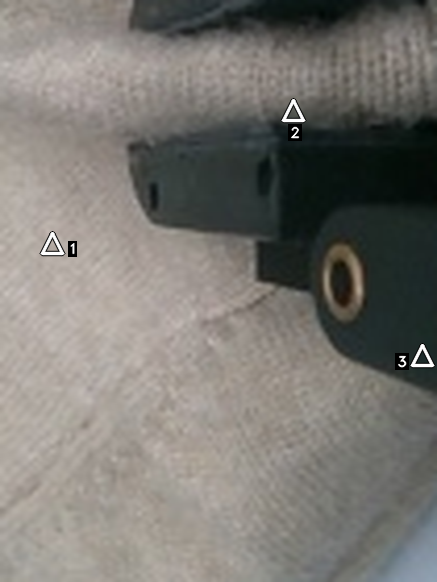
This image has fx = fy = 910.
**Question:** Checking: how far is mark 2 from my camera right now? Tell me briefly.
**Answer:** 89 mm, roughly.

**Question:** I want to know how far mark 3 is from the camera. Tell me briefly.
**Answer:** 69 mm or so.

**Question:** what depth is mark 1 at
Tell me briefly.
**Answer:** Around 124 mm.

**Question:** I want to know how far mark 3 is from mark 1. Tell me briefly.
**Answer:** I get 68 mm.

